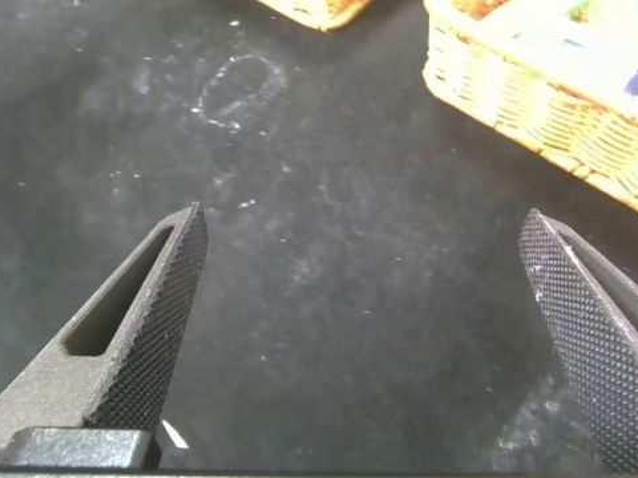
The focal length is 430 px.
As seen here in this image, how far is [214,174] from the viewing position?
1.028 ft

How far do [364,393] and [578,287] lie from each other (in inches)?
6.21

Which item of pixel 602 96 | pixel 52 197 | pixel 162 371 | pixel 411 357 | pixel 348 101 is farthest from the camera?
pixel 52 197

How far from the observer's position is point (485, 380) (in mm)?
220

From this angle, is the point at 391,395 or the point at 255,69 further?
the point at 255,69

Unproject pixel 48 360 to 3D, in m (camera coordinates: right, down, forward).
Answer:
(-0.049, 0.022, 0.078)

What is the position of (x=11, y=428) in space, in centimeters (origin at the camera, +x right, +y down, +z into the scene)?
(-4.8, 2.9, 6.8)

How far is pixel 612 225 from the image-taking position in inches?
9.37

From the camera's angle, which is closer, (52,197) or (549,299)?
(549,299)

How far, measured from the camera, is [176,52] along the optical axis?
0.374 meters

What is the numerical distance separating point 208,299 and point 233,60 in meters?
0.201

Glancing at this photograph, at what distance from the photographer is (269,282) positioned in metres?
0.271

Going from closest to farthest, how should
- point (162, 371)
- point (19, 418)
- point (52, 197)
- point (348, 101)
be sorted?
point (19, 418)
point (162, 371)
point (348, 101)
point (52, 197)

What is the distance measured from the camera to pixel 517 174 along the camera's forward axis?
10.29 inches

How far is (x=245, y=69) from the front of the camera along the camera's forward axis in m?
0.348

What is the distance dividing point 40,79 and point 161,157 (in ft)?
0.566

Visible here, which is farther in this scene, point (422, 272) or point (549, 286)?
point (422, 272)

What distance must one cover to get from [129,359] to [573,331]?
9.5 centimetres

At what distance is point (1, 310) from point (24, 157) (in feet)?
0.434

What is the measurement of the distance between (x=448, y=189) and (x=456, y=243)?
0.037 meters

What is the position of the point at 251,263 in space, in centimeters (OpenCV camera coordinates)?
(-4.3, 1.6, 27.9)

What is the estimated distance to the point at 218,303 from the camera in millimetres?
273

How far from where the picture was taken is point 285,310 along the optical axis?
261 mm
